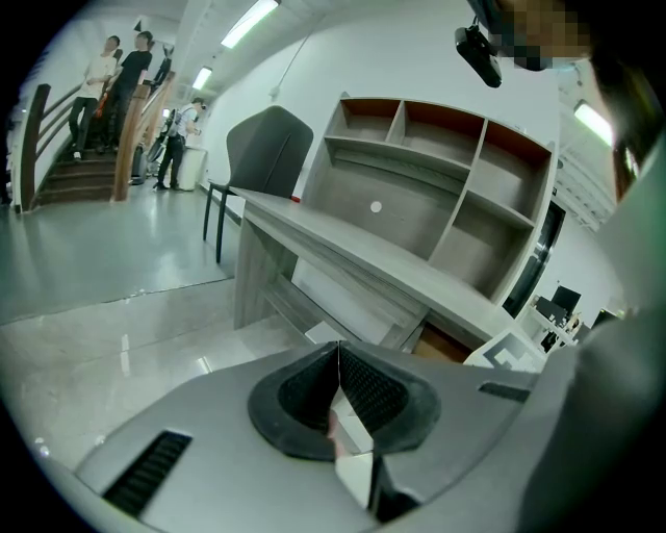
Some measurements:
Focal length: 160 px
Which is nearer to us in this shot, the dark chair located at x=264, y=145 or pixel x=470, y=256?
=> Pixel x=470, y=256.
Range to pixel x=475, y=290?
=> 40.9 cm.
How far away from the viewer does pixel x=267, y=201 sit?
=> 43.2 cm.
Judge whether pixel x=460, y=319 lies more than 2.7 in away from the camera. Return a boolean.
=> True
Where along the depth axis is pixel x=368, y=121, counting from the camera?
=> 57.8 cm.
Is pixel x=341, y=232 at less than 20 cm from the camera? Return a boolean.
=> False
